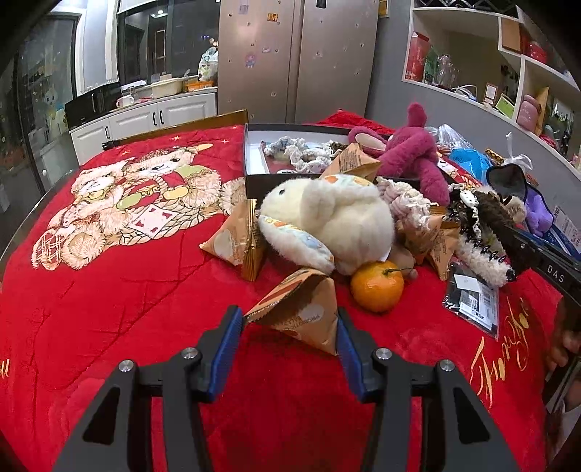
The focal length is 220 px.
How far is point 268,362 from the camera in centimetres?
11.9

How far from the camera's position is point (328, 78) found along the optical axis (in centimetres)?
97.9

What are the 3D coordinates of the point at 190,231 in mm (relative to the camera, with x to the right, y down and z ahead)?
(-88, -17, 193)

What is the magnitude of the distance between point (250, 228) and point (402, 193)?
0.11 meters

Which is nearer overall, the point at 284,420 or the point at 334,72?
the point at 284,420

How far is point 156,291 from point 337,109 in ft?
4.52

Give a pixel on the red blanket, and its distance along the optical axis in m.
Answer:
[109, 291], 0.139 m

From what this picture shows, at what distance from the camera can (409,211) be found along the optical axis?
135 millimetres

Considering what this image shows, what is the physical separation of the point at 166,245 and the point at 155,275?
0.108 ft

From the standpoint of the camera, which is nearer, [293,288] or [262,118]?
[293,288]

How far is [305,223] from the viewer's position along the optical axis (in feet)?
0.46

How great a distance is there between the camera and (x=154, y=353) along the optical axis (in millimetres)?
113

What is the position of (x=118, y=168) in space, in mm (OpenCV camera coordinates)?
(-303, -149, 301)

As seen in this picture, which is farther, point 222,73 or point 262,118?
point 262,118

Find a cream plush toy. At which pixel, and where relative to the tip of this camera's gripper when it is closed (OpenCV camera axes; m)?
[334, 222], offset (0.029, -0.051, 0.000)

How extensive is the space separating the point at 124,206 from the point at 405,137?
1.269 ft

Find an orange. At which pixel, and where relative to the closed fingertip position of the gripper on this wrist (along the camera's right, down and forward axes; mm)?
(377, 287), offset (59, -11, 4)

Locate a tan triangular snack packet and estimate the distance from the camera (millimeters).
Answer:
[301, 314], 108 millimeters

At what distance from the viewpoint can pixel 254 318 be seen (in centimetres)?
11.3

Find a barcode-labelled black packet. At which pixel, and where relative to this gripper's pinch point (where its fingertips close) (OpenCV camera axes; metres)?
(470,301), offset (0.168, 0.012, 0.016)

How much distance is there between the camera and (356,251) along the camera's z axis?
13.2 centimetres

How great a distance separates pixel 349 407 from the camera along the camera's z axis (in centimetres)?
9.9
